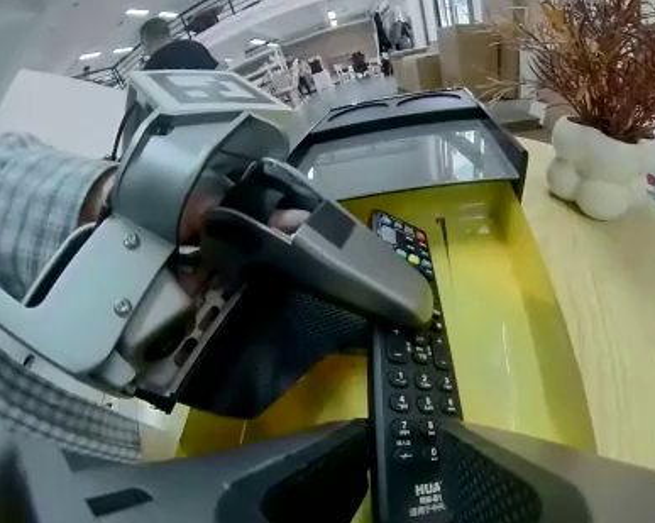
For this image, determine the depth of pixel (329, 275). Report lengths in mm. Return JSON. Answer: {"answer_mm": 123}
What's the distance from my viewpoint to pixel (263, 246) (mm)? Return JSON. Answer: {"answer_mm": 126}
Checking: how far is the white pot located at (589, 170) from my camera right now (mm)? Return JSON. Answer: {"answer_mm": 147}
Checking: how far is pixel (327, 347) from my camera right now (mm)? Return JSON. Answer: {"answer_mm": 137}
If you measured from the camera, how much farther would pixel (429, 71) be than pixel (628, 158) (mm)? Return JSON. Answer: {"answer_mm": 2186}
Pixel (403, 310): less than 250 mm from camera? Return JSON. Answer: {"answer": true}
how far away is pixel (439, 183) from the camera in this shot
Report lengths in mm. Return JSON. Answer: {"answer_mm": 175}
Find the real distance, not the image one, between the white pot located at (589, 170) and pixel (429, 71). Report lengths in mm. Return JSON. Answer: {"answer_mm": 2973}
